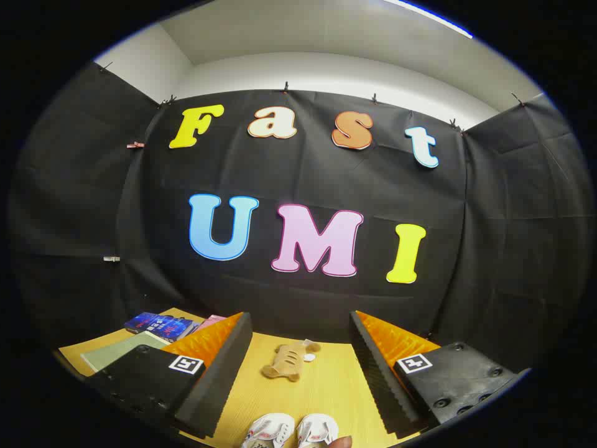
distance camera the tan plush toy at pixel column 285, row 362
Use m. around 0.479 m
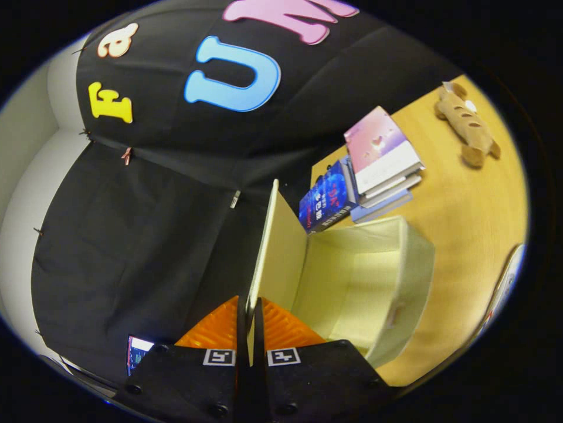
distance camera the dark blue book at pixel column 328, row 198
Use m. around 0.563 m
